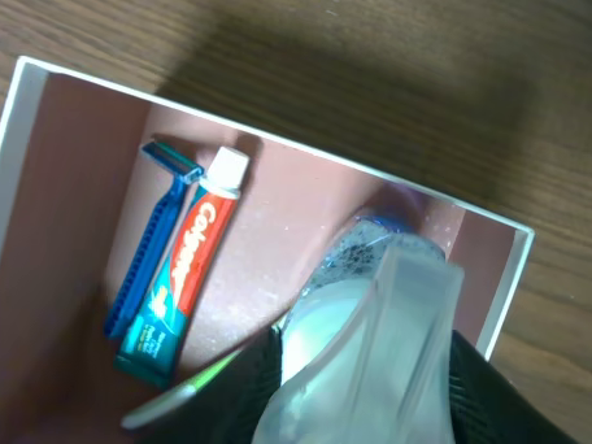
(1) If you index the photo as a matrix with rows counted from the top, does the blue razor at [182, 166] sit in a later row than the toothpaste tube at [149, 347]?
Solution: no
(2) If this photo were flipped horizontally, which side would the toothpaste tube at [149, 347] be on, right or left?
Solution: right
(3) If a curtain were drawn across the photo starting from the left edge, would the toothpaste tube at [149, 347] be hidden before the centre is?
Solution: yes
(4) If every pixel's y were replaced by height minus y, which side would the box at [38, 390] land on, left or right?
Solution: left
